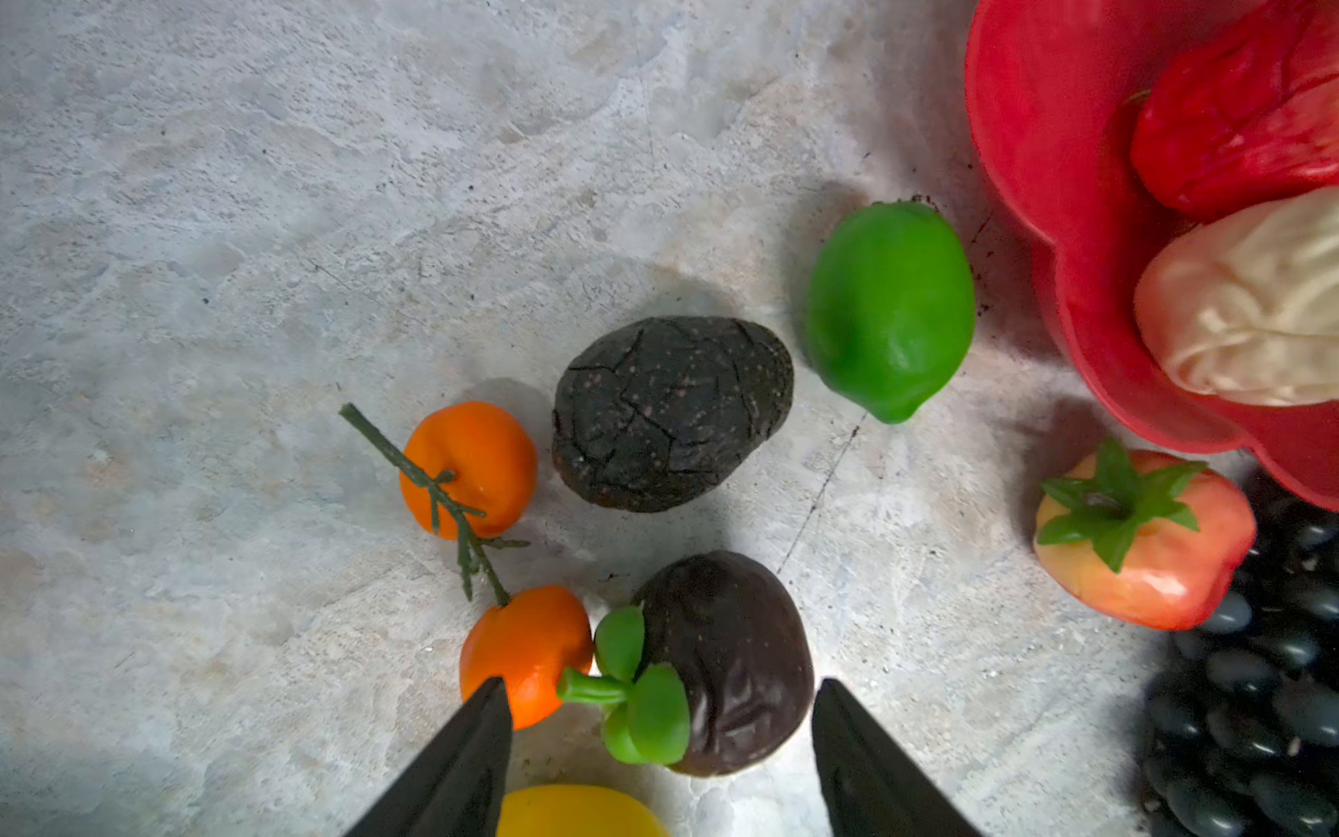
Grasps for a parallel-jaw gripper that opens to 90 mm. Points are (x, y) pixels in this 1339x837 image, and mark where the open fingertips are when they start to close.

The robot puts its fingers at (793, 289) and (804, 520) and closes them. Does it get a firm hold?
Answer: No

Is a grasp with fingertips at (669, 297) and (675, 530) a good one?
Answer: Yes

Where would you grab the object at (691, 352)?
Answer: [[666, 291], [680, 534]]

